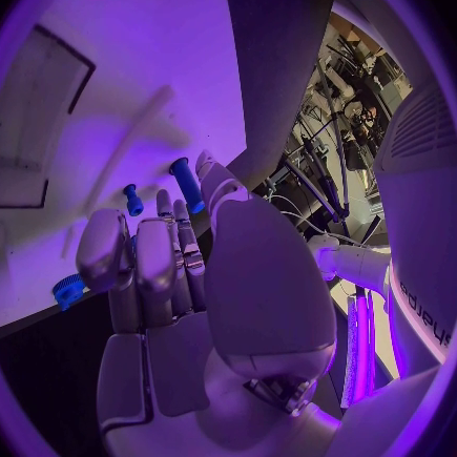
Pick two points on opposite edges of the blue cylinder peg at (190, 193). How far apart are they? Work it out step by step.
Physical size ~ 4.6 cm
Edge pixels: (176, 161), (198, 212)
Size in the image = sqrt((198 - 176)**2 + (212 - 161)**2) = 56 px
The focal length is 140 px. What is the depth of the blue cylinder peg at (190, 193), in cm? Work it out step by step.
Distance from the camera = focal length * physical size / size in the image = 140 * 4.6 / 56 = 11.5 cm
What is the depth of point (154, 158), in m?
0.11
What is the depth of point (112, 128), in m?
0.06
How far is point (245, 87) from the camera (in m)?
0.11
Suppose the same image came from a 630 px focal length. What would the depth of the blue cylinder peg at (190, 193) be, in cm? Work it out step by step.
Distance from the camera = focal length * physical size / size in the image = 630 * 4.6 / 56 = 51.8 cm
